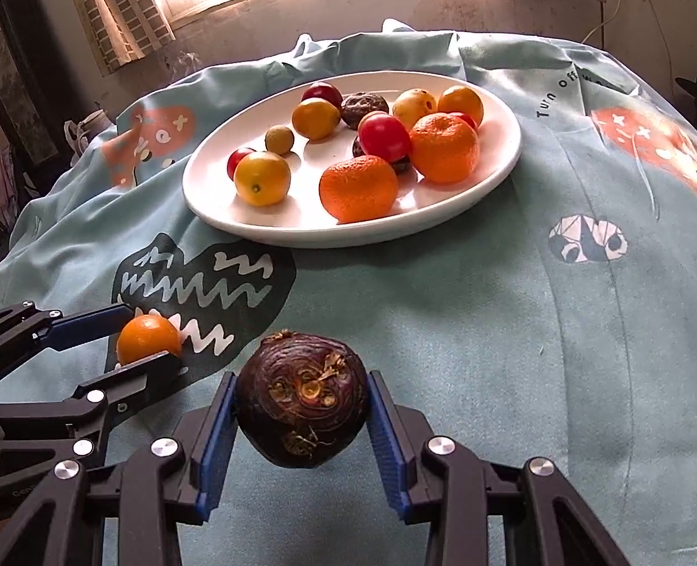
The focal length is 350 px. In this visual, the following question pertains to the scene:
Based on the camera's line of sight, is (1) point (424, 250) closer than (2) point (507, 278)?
No

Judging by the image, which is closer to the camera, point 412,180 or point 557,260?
point 557,260

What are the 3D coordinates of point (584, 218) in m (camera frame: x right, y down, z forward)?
(0.140, -0.038, 0.167)

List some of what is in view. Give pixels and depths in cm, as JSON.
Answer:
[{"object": "dark chestnut-like bulb", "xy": [302, 400], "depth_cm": 9.8}]

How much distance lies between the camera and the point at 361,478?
12.1 centimetres

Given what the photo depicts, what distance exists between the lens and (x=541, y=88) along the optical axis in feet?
0.916

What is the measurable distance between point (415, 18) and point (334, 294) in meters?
1.020

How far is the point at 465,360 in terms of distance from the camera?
13.9cm

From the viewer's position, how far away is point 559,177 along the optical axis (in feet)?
0.613

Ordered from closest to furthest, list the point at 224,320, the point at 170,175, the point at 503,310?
the point at 503,310
the point at 224,320
the point at 170,175

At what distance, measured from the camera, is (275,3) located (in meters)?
0.799

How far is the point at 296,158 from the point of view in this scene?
0.894 feet

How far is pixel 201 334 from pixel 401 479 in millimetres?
145

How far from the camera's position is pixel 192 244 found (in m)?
0.225

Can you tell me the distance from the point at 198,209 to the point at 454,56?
0.319 metres

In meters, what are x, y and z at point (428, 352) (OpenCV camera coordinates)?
(0.034, 0.029, 0.142)

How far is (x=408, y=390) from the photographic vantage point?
0.441 ft

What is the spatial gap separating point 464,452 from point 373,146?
0.560 feet
